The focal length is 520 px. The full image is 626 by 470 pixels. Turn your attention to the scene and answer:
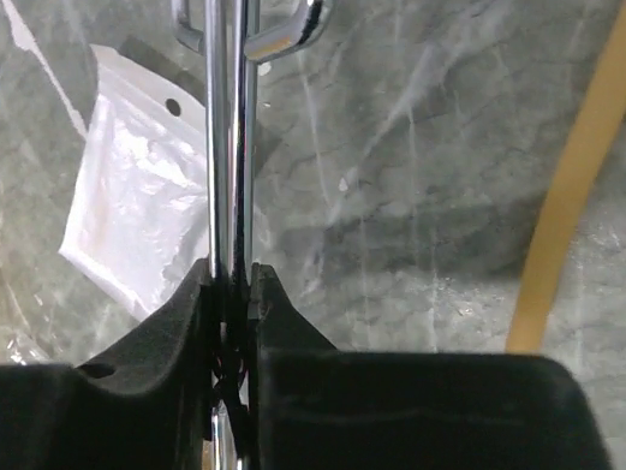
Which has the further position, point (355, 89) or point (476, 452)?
point (355, 89)

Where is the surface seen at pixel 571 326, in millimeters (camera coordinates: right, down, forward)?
(61, 21, 131)

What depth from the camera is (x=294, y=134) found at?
0.138 meters

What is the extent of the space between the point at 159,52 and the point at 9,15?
6.6 centimetres

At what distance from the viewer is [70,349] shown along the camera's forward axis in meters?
0.256

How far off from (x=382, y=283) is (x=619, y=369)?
5.8 centimetres

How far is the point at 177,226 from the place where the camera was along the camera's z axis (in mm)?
169

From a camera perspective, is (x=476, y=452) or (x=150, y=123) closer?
(x=476, y=452)

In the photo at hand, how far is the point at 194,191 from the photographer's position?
0.159 metres

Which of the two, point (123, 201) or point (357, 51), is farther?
point (123, 201)

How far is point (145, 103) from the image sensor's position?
149 millimetres

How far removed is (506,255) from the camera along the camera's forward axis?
129 millimetres

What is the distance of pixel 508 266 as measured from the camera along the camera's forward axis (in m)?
0.130

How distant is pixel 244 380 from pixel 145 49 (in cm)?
9.7

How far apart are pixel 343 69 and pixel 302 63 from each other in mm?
11

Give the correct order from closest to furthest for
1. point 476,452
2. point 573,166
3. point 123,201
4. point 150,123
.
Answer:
1. point 476,452
2. point 573,166
3. point 150,123
4. point 123,201

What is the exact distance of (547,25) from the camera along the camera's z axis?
0.103m

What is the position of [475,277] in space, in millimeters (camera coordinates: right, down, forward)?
(40, 10, 135)

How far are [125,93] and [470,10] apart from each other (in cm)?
9.9

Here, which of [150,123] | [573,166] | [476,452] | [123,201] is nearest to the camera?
[476,452]

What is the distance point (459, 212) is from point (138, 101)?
0.096 metres

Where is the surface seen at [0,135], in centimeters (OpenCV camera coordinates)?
(-12.7, -4.0, 19.8)

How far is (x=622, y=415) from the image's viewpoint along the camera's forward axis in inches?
5.35
